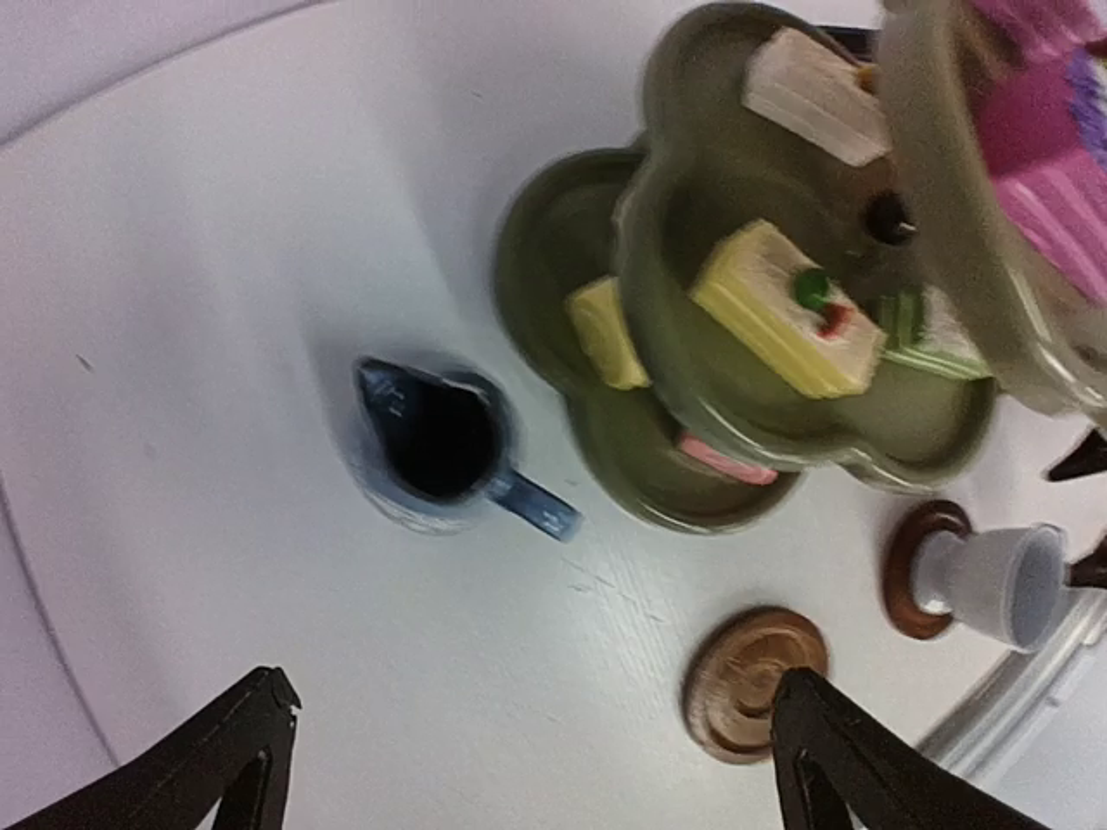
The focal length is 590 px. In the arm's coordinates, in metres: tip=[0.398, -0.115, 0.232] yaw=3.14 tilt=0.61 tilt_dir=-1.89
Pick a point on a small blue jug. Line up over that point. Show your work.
Small blue jug: at (433, 441)
Spot straight below the gripper: (449, 555)
Offset right in the picture ≈ -0.011 m
Offset up in the picture ≈ 0.058 m
Picture right, in the arm's axes = (cos(yaw), sin(yaw)) = (cos(3.14), sin(3.14)) = (-1.000, 0.002)
Picture up, in the arm's axes = (-sin(yaw), cos(yaw)) = (-0.002, -1.000)
Move = offset right × picture right + offset up × picture up = -0.011 × (-1.000, 0.002) + 0.058 × (-0.002, -1.000) = (0.011, -0.058) m
Target = tip + move = (0.398, -0.115) + (0.011, -0.058) = (0.409, -0.173) m
Length of the move = √(0.011² + (-0.058)²) = 0.059 m
Lined up to begin with (within 0.02 m)? 0.059 ≥ 0.02, so no
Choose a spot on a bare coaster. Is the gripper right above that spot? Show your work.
Bare coaster: at (753, 680)
Spot straight below the gripper: (449, 555)
Offset right in the picture ≈ 0.189 m
Offset up in the picture ≈ -0.091 m
Picture right, in the arm's axes = (cos(yaw), sin(yaw)) = (cos(3.14), sin(3.14)) = (-1.000, 0.002)
Picture up, in the arm's axes = (-sin(yaw), cos(yaw)) = (-0.002, -1.000)
Move = offset right × picture right + offset up × picture up = 0.189 × (-1.000, 0.002) + (-0.091) × (-0.002, -1.000) = (-0.189, 0.091) m
Target = tip + move = (0.398, -0.115) + (-0.189, 0.091) = (0.209, -0.024) m
Length of the move = √((-0.189)² + 0.091²) = 0.210 m
Lined up (within 0.02 m)? 0.210 ≥ 0.02, so no
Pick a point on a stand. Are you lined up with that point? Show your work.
Stand: at (550, 260)
Spot straight below the gripper: (449, 555)
Offset right in the picture ≈ 0.055 m
Offset up in the picture ≈ 0.168 m
Picture right, in the arm's axes = (cos(yaw), sin(yaw)) = (cos(3.14), sin(3.14)) = (-1.000, 0.002)
Picture up, in the arm's axes = (-sin(yaw), cos(yaw)) = (-0.002, -1.000)
Move = offset right × picture right + offset up × picture up = 0.055 × (-1.000, 0.002) + 0.168 × (-0.002, -1.000) = (-0.055, -0.168) m
Target = tip + move = (0.398, -0.115) + (-0.055, -0.168) = (0.343, -0.283) m
Length of the move = √((-0.055)² + (-0.168)²) = 0.177 m
Lined up (within 0.02 m)? 0.177 ≥ 0.02, so no
